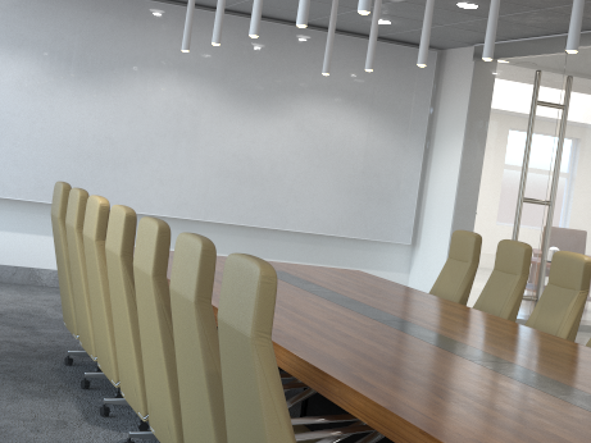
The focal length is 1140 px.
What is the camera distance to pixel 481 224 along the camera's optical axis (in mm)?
13069

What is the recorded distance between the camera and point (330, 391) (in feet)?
15.7

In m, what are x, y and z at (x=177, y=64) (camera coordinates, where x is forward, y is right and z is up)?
(13.26, -1.38, 1.84)

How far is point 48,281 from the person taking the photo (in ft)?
43.2

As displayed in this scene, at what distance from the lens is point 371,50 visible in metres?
9.41

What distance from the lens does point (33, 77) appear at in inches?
501

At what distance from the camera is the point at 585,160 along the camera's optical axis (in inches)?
444

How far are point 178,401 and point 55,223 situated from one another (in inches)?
137

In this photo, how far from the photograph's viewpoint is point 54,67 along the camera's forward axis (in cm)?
1279

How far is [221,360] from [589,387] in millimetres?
2019

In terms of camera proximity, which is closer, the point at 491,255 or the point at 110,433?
the point at 110,433

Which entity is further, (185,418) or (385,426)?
(185,418)

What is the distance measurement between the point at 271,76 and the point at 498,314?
5687mm

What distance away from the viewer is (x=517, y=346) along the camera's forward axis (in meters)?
6.56

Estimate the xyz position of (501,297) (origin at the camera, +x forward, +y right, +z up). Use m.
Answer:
(8.94, 1.62, -0.60)

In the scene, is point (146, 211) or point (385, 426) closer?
point (385, 426)

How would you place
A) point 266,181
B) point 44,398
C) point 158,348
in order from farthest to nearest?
point 266,181 > point 44,398 > point 158,348

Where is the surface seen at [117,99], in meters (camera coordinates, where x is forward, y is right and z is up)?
(13.06, -2.05, 1.41)

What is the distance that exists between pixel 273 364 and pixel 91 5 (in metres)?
9.68

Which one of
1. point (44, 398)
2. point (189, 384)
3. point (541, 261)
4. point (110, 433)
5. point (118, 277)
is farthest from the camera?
point (541, 261)

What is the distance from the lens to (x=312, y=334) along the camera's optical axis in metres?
5.91

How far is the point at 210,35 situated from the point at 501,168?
373 centimetres

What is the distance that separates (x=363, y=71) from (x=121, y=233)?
8.33 meters
